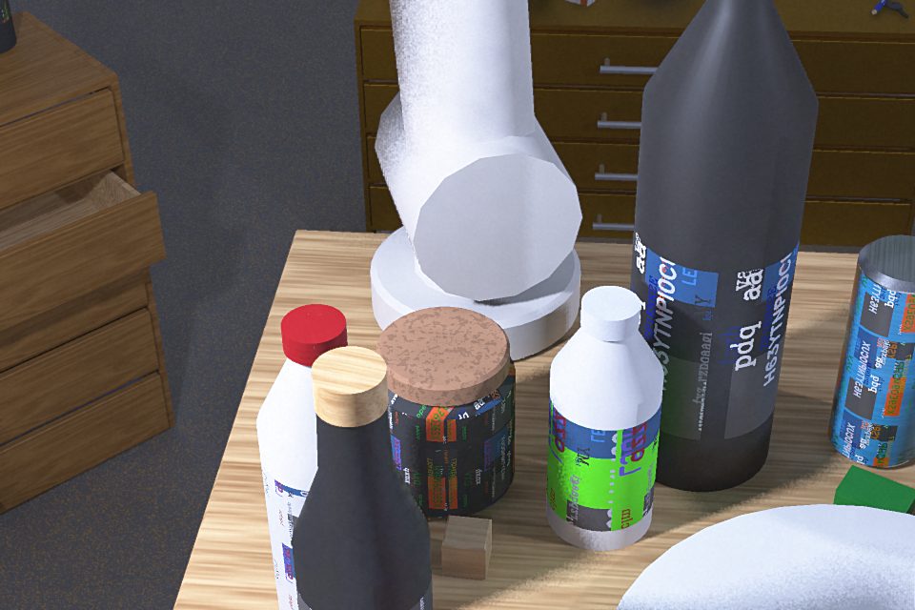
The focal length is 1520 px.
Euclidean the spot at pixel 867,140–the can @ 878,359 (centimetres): 161.9
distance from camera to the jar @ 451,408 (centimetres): 80.9
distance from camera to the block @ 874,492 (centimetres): 85.4
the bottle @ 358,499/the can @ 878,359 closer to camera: bottle
